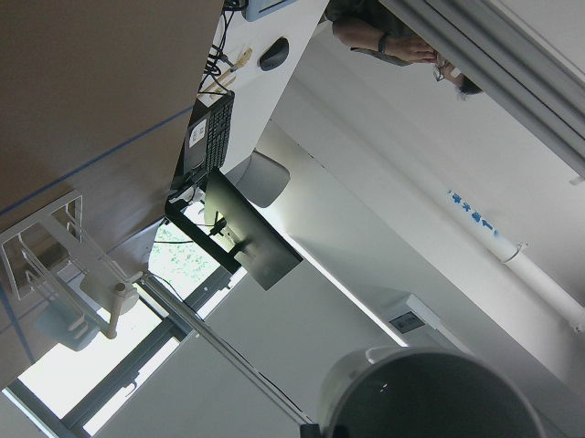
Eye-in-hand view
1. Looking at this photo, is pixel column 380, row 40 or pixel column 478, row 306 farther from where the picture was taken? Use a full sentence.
Between pixel column 380, row 40 and pixel column 478, row 306, the greater distance from the camera belongs to pixel column 478, row 306.
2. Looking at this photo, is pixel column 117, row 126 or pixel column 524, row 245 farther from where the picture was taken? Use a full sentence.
Between pixel column 117, row 126 and pixel column 524, row 245, the greater distance from the camera belongs to pixel column 524, row 245.
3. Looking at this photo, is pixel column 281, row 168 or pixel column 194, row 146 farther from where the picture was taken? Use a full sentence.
Between pixel column 281, row 168 and pixel column 194, row 146, the greater distance from the camera belongs to pixel column 281, row 168.
